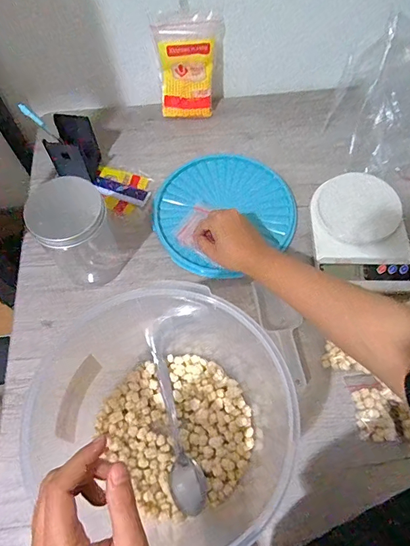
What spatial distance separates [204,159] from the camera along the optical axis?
2.098 ft

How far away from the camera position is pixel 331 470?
17.67 inches

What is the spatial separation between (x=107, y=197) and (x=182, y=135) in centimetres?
17.6

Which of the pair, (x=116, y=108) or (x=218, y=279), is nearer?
(x=218, y=279)

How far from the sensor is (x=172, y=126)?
68.8cm

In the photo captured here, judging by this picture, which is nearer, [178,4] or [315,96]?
[178,4]

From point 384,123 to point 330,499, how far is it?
1.749ft

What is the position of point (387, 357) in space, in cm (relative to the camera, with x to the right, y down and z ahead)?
(15.5, 7.2, 33.6)

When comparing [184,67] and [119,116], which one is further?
[119,116]

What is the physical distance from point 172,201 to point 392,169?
34.8 cm

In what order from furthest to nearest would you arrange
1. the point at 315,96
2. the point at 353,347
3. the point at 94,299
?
the point at 315,96, the point at 94,299, the point at 353,347

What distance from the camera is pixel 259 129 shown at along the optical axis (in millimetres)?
676

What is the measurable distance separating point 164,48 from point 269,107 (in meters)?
0.201

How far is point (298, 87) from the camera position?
693 millimetres

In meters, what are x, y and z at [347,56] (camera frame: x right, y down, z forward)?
(0.233, -0.353, 0.646)

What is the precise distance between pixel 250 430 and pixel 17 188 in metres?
0.512

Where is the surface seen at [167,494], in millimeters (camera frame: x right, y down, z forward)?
(-40, 235, 420)

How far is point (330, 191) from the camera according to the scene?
22.64 inches

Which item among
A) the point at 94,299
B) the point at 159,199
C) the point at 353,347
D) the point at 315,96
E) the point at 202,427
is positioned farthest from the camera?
the point at 315,96

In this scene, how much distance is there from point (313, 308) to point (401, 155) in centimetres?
37.2

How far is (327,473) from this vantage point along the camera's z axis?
448 mm

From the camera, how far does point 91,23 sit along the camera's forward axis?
1.987ft

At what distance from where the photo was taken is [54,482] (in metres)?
0.229
